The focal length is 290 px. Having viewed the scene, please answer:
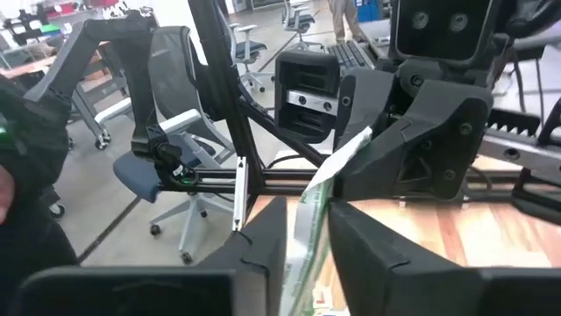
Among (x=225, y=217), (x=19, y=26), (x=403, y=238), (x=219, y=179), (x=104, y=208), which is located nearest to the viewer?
(x=403, y=238)

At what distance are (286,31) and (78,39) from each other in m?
3.61

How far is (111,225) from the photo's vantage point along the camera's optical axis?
196.4cm

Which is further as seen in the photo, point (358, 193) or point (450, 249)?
point (450, 249)

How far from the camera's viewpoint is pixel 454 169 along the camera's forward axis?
0.458 feet

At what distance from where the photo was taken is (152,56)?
1.44 meters

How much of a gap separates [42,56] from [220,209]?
90.69 inches

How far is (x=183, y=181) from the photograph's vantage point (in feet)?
2.35

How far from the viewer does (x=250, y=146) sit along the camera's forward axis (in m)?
0.59

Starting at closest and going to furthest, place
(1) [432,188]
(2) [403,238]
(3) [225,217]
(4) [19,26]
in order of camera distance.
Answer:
(2) [403,238] < (1) [432,188] < (3) [225,217] < (4) [19,26]

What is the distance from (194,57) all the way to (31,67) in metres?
1.95

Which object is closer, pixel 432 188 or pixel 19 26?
pixel 432 188

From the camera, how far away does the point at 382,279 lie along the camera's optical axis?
0.210 feet

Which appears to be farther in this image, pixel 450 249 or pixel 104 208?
pixel 104 208

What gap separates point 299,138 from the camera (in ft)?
0.70

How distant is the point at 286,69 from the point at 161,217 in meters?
1.81

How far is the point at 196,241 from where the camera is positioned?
5.565 feet

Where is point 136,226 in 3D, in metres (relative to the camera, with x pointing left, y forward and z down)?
(0.969, 1.897, 0.456)

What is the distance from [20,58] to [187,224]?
2191 millimetres

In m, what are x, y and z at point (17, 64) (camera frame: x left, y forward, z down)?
(2.225, 2.392, -0.795)

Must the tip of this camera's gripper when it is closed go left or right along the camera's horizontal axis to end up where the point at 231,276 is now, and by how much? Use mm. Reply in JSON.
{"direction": "left", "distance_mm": 17}

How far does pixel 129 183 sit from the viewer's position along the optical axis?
140.2cm

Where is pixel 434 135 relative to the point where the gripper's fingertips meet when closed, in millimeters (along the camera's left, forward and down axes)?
(-65, 30, -30)

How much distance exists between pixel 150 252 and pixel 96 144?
6.701ft

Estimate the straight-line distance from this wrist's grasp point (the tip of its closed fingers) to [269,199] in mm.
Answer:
532

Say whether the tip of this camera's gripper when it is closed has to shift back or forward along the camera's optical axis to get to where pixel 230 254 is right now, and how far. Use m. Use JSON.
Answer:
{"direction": "back", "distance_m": 0.046}

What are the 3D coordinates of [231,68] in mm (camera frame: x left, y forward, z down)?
(87, 502, -158)
